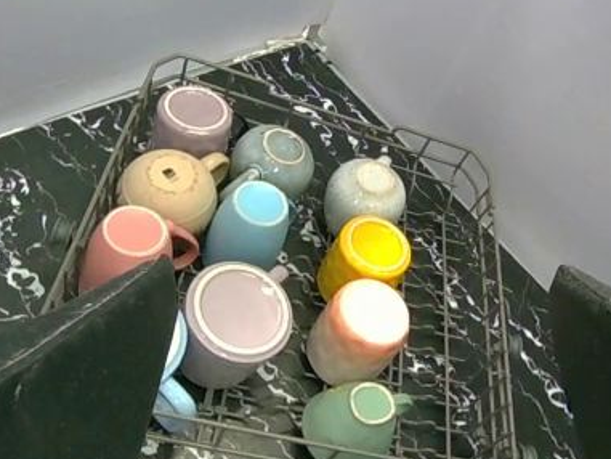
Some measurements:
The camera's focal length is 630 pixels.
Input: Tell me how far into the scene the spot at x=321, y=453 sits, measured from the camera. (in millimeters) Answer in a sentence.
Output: The distance between the lens and the spot at x=321, y=453 is 599 mm.
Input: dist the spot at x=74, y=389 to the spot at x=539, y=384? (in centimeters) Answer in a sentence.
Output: Going straight from the spot at x=74, y=389 to the spot at x=539, y=384 covers 75.0 cm.
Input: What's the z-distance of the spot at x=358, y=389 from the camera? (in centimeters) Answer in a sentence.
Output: The camera sees the spot at x=358, y=389 at a depth of 59.8 cm.
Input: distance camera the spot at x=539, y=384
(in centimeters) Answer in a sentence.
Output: The z-distance from the camera to the spot at x=539, y=384 is 75.9 cm.
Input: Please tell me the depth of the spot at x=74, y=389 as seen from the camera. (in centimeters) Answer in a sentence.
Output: Relative to the camera, the spot at x=74, y=389 sits at a depth of 10.3 cm.
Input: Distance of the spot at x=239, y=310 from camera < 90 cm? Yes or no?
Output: yes
